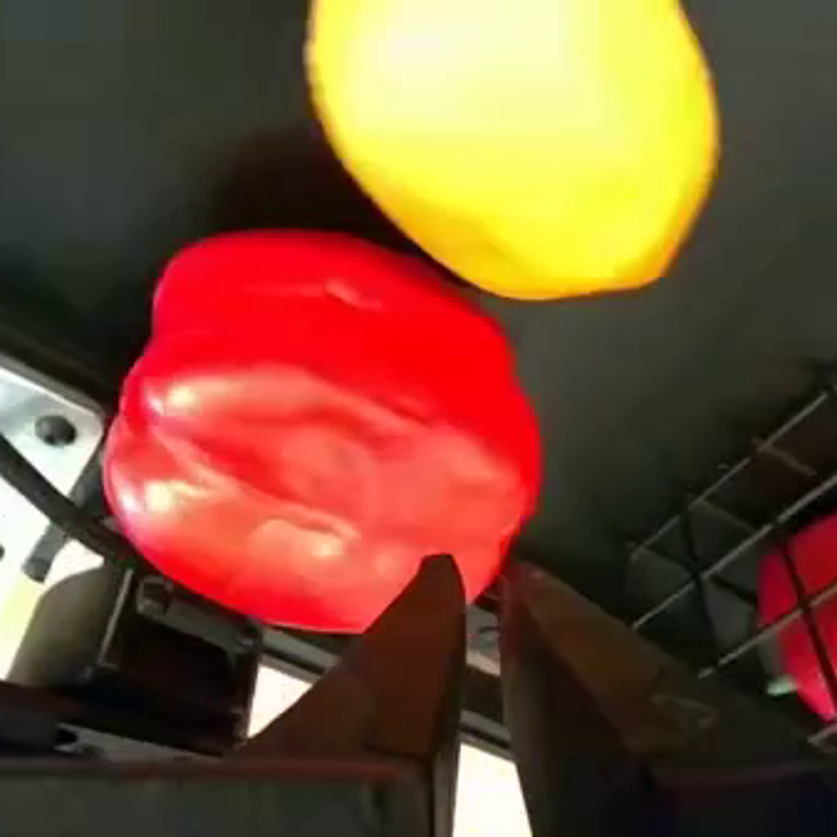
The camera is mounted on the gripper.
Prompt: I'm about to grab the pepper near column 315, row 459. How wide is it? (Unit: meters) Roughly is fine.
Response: Close to 0.08 m.

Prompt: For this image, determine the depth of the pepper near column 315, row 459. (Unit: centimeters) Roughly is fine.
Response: Its depth is about 15 cm.

